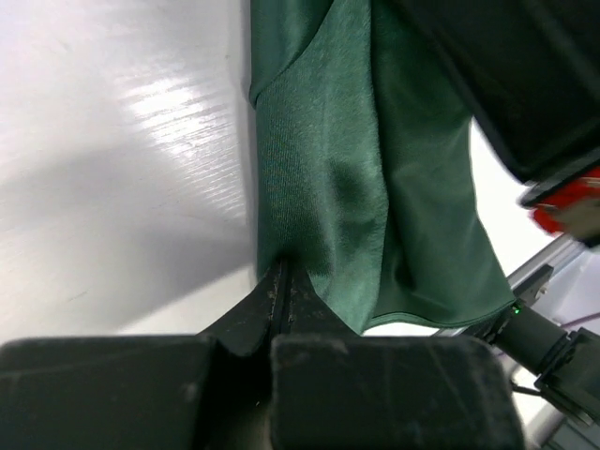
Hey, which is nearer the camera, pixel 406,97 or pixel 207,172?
pixel 207,172
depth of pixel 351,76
13.1 cm
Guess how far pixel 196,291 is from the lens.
14.5 cm
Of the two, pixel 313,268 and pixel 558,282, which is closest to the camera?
pixel 313,268
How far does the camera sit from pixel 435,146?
16.3 cm
